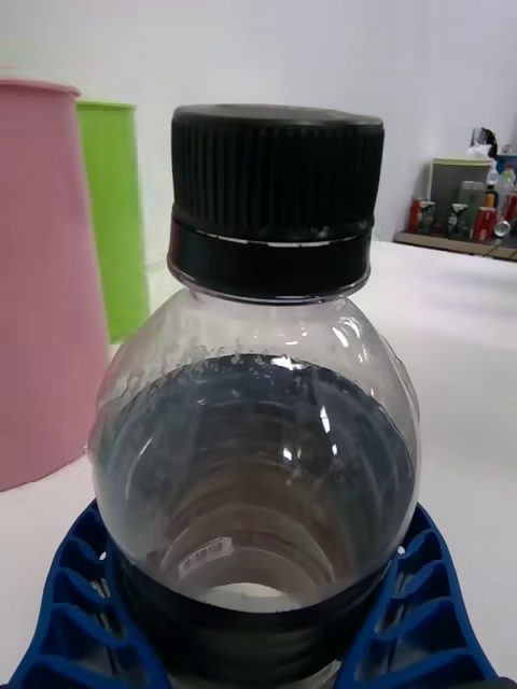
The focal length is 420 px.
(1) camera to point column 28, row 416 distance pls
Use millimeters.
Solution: Roughly 251 mm
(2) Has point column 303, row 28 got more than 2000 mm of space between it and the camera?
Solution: No
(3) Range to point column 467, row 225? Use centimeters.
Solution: Roughly 143.6 cm
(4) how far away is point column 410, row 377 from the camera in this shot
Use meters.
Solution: Roughly 0.389 m
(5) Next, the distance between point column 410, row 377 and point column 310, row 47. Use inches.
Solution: Roughly 29.1 in
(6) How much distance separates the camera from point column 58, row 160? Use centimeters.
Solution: Roughly 22.5 cm
